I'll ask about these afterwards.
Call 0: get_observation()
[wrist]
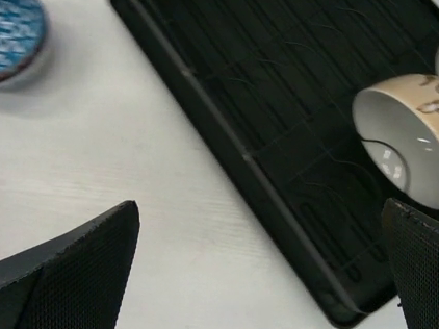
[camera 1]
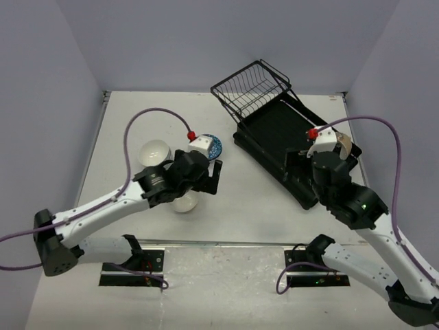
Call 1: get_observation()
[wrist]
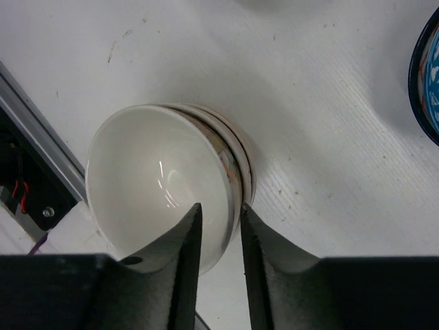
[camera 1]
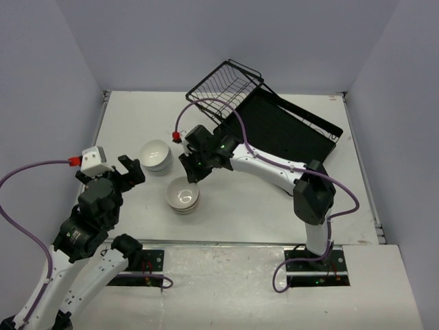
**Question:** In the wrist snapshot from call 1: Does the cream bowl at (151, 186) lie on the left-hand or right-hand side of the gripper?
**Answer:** left

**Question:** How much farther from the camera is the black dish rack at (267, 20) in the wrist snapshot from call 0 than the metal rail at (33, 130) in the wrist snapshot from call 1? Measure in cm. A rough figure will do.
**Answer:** 13

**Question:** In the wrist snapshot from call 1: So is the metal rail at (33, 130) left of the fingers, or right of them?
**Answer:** left

